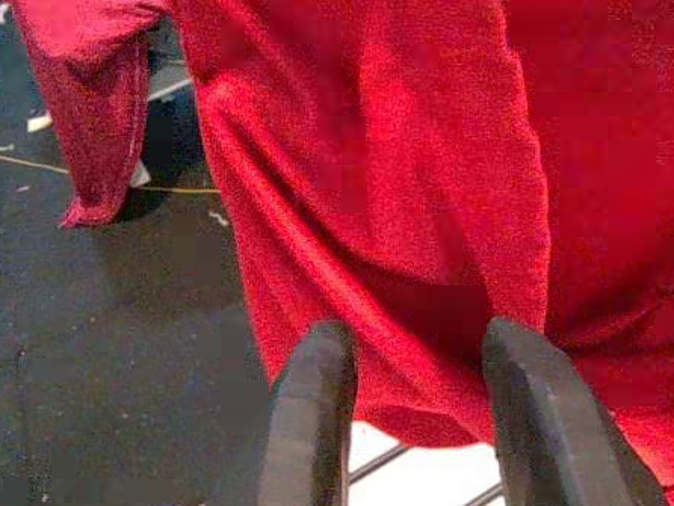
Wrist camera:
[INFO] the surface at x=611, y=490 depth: 2.4 in
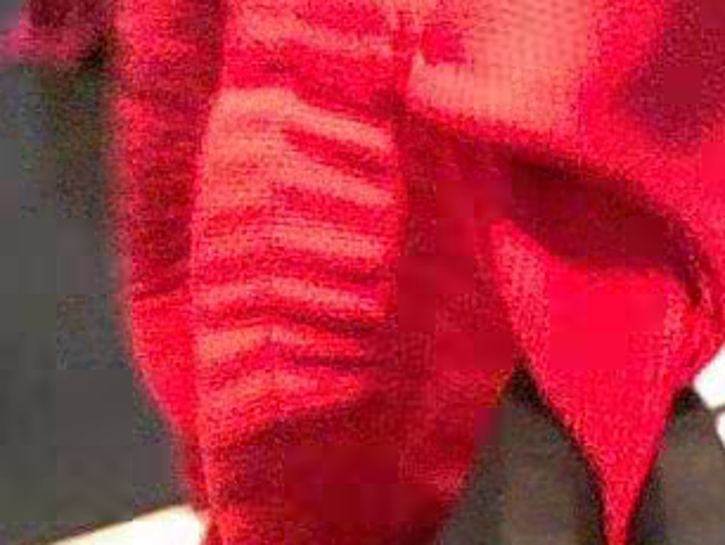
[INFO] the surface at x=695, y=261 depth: 3.2 in
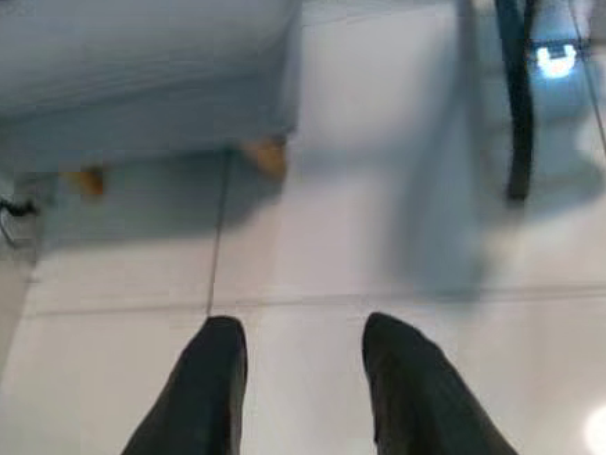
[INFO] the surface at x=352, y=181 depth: 34.4 in
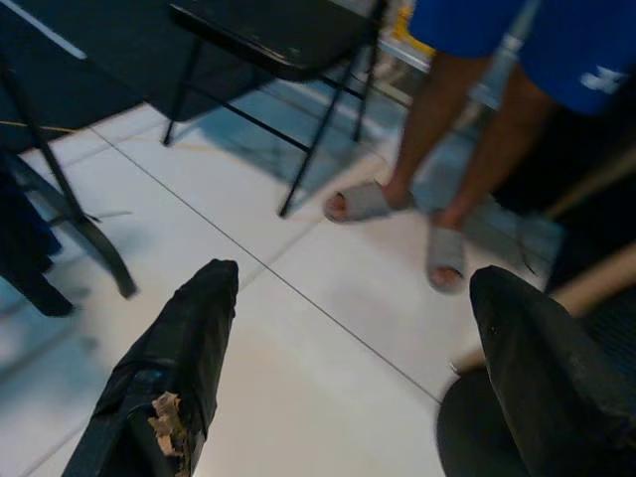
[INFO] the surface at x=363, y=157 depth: 43.7 in
